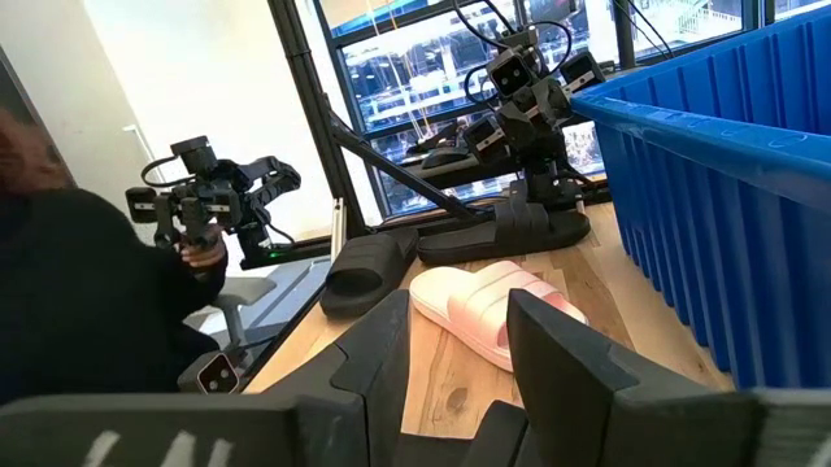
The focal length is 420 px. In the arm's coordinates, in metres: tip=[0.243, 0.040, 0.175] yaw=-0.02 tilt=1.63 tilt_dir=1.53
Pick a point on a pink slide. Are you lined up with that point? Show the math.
Pink slide: pixel (460, 297)
Spot straight below the gripper: below the image
Offset right in the image ≈ -0.008 m
Offset up in the image ≈ 0.302 m
Image right, in the arm's axes = (cos(yaw), sin(yaw)) = (cos(-0.02), sin(-0.02)) = (1.000, -0.020)
Image up, in the arm's axes = (-sin(yaw), cos(yaw)) = (0.020, 1.000)
Move = offset right × image right + offset up × image up = -0.008 × (1.000, -0.020) + 0.302 × (0.020, 1.000) = (-0.002, 0.302) m
Goal = tip + move = (0.243, 0.040) + (-0.002, 0.302) = (0.241, 0.342) m
Distance to move = √((-0.002)² + 0.302²) = 0.302 m
Lined up (within 0.02 m)? 0.302 ≥ 0.02, so no
